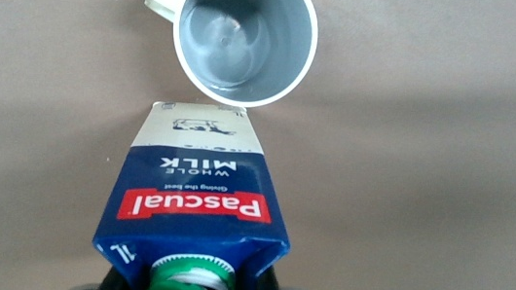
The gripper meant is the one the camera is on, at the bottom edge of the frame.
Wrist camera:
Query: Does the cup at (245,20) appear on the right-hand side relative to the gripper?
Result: Yes
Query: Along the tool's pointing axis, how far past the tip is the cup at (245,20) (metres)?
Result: 0.148 metres or so.
